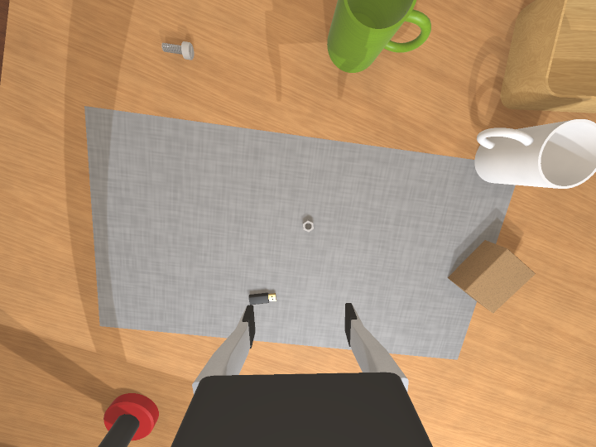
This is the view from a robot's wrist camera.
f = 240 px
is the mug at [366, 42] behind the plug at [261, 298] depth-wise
No
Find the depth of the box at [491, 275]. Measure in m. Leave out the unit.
0.358
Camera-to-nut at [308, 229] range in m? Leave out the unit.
0.373
